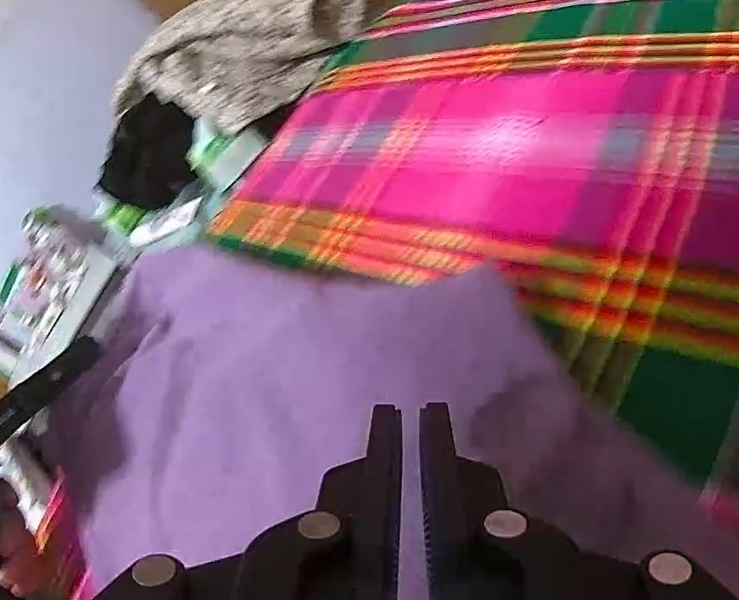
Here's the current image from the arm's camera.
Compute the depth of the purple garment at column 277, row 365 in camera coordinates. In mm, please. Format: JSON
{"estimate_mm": 212}
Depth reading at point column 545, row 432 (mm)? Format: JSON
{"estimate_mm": 136}
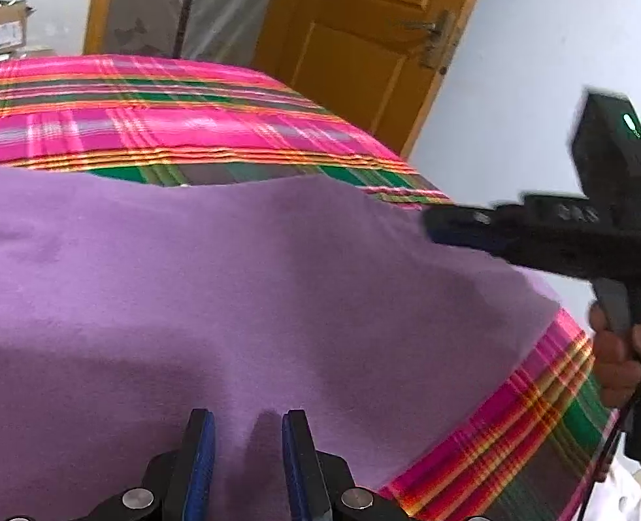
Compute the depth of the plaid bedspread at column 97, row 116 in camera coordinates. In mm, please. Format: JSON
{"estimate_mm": 312}
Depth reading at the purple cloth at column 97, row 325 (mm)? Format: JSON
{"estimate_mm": 131}
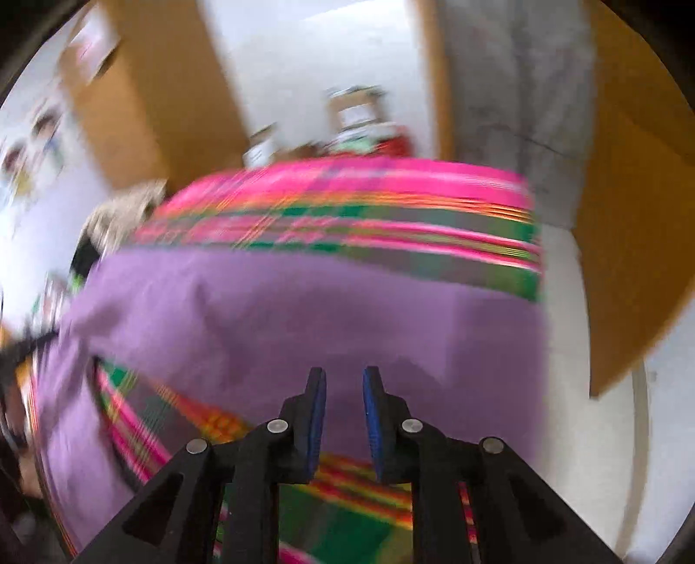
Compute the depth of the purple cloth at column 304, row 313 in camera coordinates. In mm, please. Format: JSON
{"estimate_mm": 189}
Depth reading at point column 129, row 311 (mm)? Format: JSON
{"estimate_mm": 261}
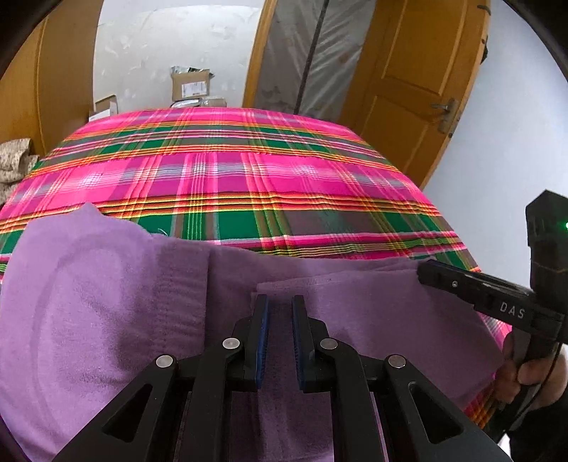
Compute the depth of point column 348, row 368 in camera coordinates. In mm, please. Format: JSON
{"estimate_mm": 64}
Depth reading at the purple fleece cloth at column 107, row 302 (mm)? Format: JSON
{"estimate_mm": 79}
